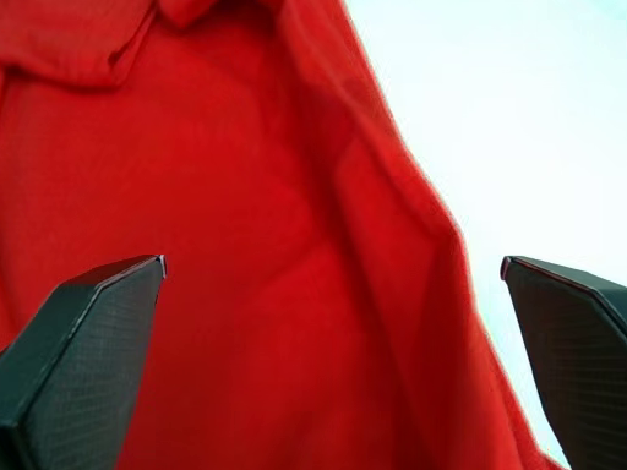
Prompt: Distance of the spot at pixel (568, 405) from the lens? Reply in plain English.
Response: 7.8 cm, roughly.

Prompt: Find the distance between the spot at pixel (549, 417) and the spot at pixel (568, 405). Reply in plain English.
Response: My estimate is 1.0 cm.

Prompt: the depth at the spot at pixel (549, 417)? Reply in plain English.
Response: 8.7 cm from the camera.

